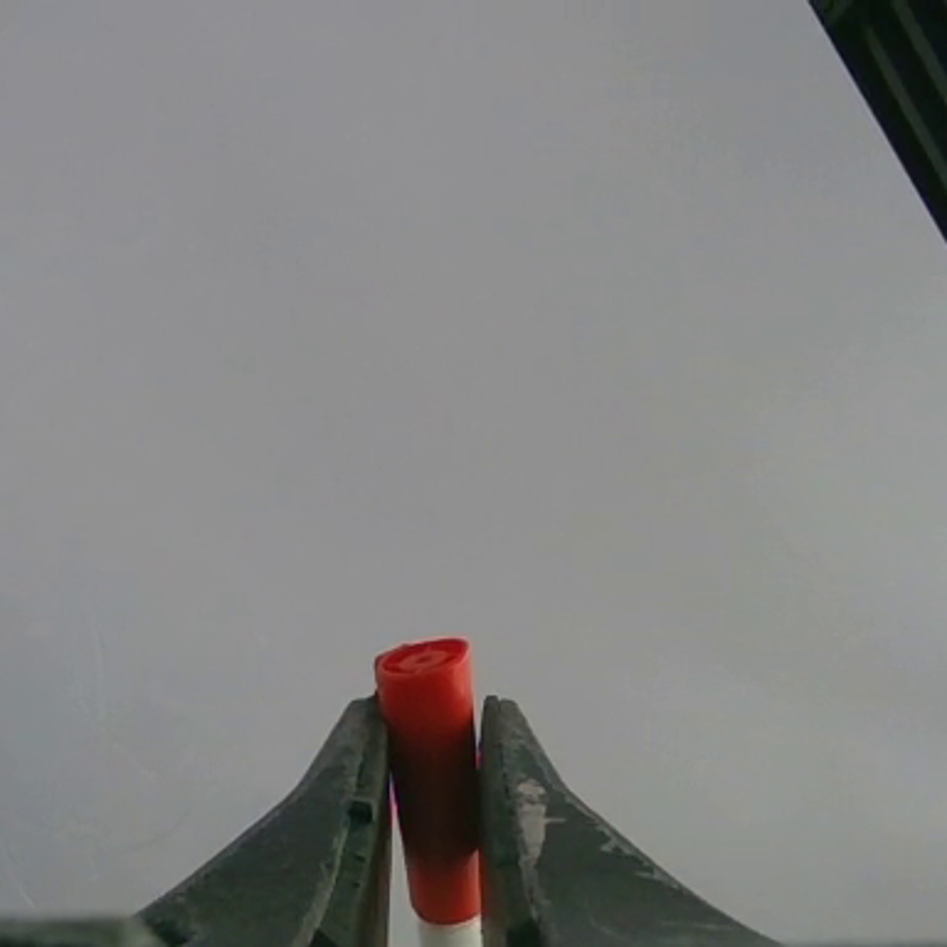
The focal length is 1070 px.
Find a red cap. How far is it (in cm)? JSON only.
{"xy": [422, 672], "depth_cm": 13.2}
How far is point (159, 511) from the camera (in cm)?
74.2
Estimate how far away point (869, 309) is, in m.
0.756
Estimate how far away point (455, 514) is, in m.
0.747
